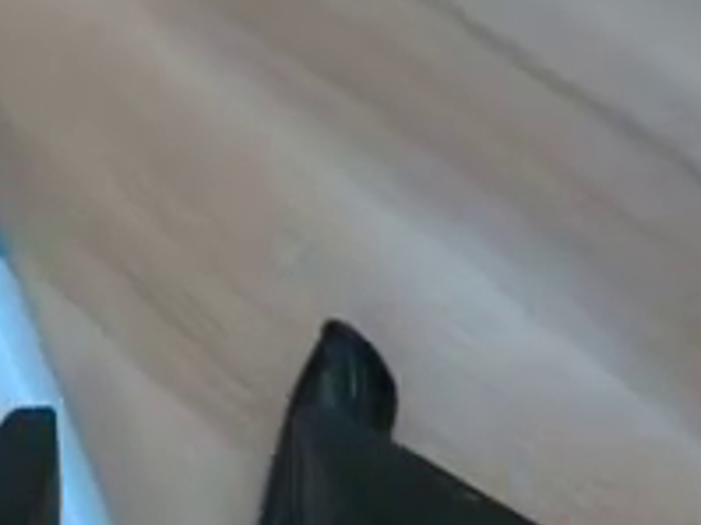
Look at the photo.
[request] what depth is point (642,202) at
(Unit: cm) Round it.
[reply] The depth is 18 centimeters.
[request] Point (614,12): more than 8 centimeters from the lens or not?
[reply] yes
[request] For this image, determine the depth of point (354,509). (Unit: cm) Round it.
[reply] I'd say 9 centimeters.
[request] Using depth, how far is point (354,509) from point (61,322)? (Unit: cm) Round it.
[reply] About 10 centimeters, straight-line.
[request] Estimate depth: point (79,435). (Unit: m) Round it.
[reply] Its depth is about 0.17 meters.
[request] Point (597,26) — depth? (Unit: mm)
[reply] Close to 193 millimeters.
